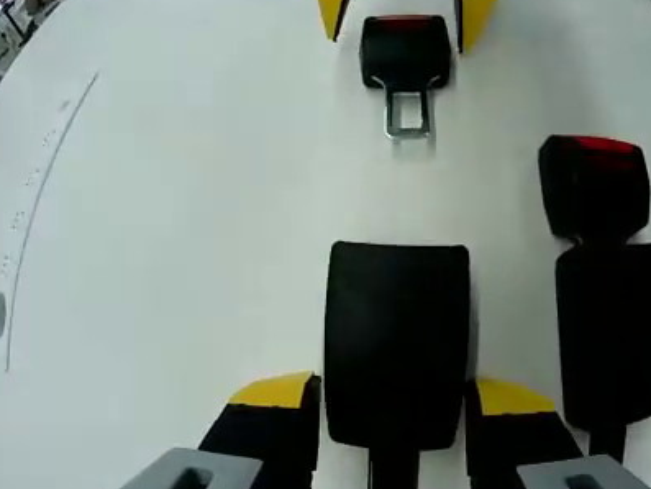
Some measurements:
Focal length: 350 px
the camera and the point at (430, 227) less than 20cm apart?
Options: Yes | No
Yes
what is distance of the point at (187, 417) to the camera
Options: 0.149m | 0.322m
0.149m
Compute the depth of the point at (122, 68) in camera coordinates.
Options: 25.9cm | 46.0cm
25.9cm
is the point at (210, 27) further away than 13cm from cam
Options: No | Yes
Yes
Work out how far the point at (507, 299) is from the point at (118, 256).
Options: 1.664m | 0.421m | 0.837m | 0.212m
0.212m
